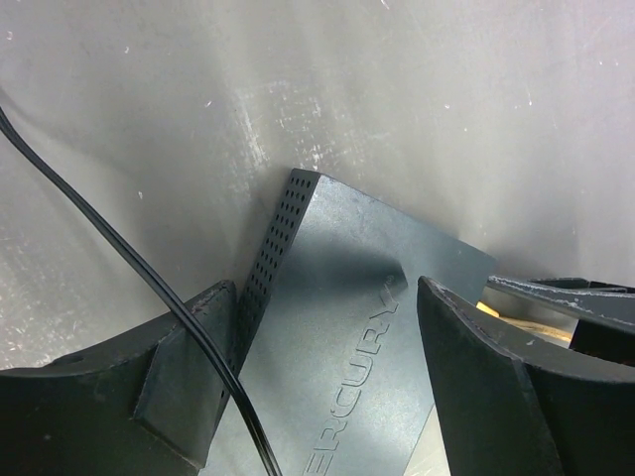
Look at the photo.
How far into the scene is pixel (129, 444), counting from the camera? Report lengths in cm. 7.2
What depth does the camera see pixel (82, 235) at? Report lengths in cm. 12.6
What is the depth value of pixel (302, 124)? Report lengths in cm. 14.9
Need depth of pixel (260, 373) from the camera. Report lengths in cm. 13.3
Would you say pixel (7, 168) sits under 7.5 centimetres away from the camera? No.
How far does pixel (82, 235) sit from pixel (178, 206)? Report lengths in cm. 3.1
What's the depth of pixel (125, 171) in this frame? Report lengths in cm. 12.7
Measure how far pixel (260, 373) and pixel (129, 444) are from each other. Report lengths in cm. 6.3
